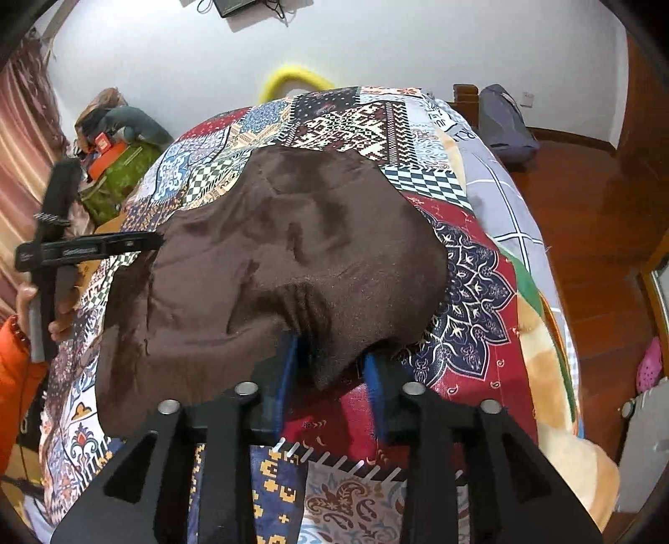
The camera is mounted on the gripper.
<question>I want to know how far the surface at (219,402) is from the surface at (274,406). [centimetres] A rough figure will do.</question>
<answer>2cm.</answer>
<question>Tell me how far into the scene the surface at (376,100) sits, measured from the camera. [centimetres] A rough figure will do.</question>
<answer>40cm.</answer>
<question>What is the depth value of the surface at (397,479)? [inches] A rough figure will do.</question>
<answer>4in.</answer>
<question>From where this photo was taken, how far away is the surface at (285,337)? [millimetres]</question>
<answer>110mm.</answer>
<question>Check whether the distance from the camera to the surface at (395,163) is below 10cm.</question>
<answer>No.</answer>
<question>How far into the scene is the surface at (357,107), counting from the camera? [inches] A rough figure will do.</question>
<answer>16in.</answer>
